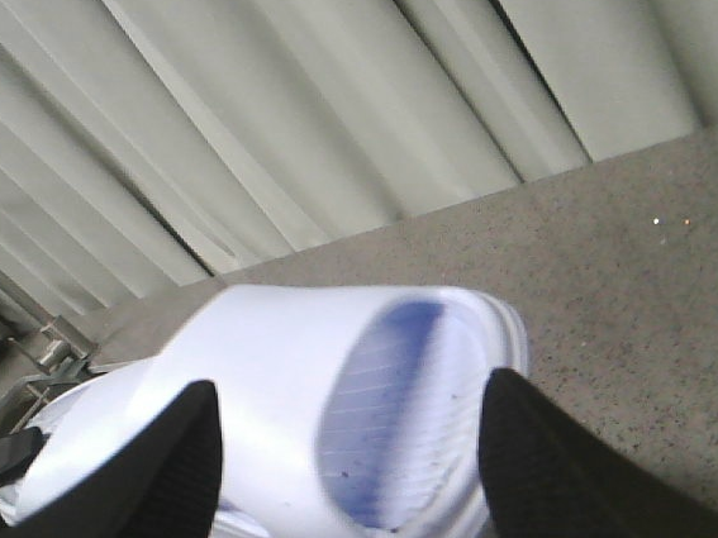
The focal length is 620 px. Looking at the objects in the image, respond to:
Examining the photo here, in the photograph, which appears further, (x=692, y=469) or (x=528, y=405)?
(x=692, y=469)

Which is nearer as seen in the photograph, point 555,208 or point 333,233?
point 555,208

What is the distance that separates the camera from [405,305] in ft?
0.69

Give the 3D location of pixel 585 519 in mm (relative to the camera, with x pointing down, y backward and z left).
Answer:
(28, -72, -26)

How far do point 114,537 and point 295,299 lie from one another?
0.563ft

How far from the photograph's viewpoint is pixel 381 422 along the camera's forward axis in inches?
7.88

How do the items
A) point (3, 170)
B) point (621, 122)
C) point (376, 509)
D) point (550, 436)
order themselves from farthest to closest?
point (3, 170) > point (621, 122) > point (376, 509) > point (550, 436)

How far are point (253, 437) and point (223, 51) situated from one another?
574 mm

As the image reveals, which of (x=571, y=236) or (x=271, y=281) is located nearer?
(x=571, y=236)

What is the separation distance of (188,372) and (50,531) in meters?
0.16

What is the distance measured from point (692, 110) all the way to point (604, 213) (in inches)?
4.45

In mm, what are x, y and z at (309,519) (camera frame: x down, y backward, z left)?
(73, -184, 14)

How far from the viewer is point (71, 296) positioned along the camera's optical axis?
131.2 cm

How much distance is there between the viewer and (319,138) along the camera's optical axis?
720 millimetres

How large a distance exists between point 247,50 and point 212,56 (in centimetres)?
4.3

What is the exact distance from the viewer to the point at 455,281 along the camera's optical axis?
23.07 inches

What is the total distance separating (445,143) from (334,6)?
0.17m

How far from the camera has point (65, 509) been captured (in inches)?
2.92

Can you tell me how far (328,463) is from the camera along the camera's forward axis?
0.19 metres

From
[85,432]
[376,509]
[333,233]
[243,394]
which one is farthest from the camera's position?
[333,233]

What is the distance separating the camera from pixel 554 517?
8.2 cm

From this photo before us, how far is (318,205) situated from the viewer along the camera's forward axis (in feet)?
2.61

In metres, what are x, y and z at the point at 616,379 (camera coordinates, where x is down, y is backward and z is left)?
(0.068, -0.393, -0.160)
